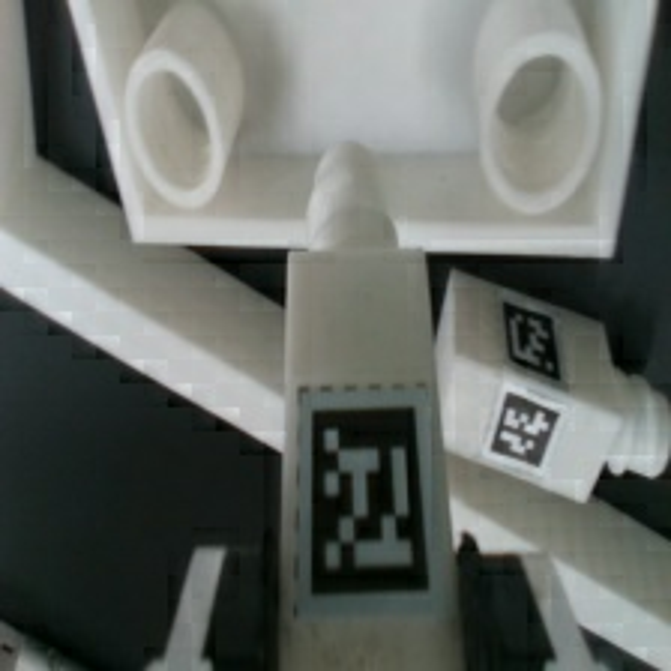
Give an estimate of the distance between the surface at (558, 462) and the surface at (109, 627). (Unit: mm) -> around 345 mm
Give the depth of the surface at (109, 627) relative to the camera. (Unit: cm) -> around 37.7 cm
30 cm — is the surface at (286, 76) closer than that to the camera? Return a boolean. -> true
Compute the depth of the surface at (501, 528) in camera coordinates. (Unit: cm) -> around 21.1 cm
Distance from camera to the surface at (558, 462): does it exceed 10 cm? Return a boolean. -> true
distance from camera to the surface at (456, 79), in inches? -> around 6.5 in
